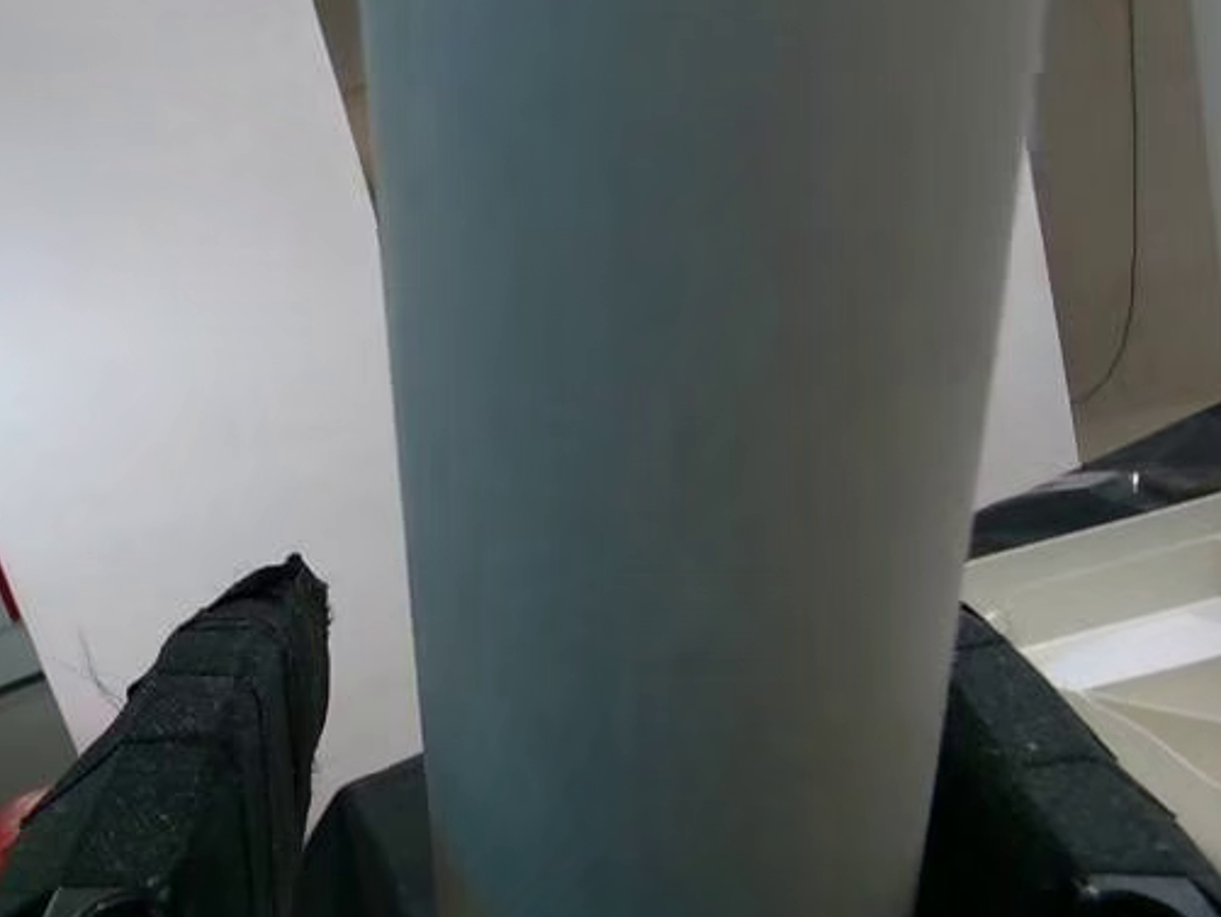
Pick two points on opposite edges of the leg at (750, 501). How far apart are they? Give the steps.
Actual size ≈ 3.6 cm
Edges: (404, 501), (971, 501)
Size in pixels = 971 - 404 = 567 px
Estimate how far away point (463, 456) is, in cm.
6.0
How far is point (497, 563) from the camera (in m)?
0.060
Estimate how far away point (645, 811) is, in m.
0.060
